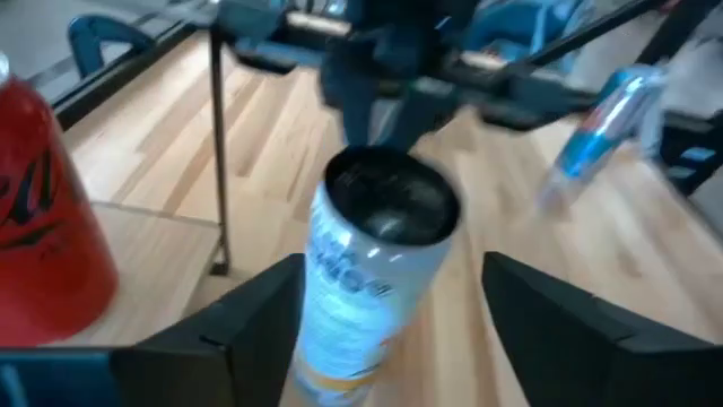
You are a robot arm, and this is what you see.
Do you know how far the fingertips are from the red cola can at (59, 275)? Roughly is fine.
15 cm

